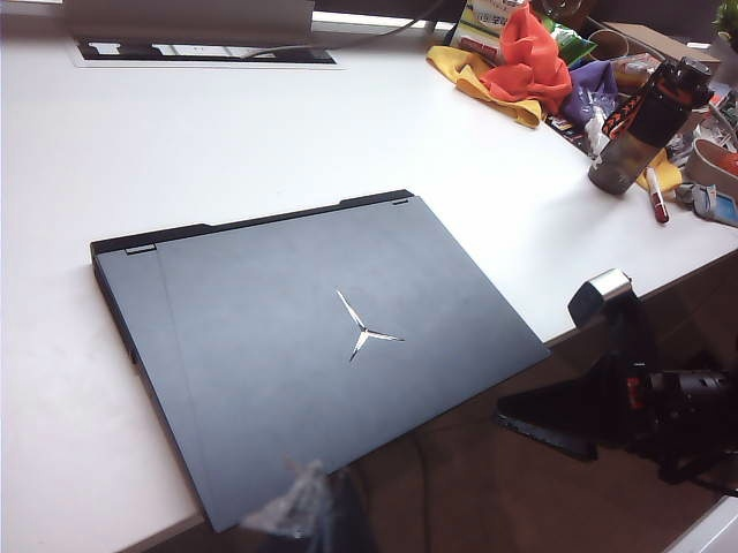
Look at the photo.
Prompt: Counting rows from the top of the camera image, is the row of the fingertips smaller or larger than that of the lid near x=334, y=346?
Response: larger

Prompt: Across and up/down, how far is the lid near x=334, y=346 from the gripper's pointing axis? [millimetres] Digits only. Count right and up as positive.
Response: [-32, -195]

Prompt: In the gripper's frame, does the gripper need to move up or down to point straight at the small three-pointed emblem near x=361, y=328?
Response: down

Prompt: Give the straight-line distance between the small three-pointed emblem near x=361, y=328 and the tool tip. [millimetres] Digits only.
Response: 386

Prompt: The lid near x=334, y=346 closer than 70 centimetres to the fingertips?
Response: yes

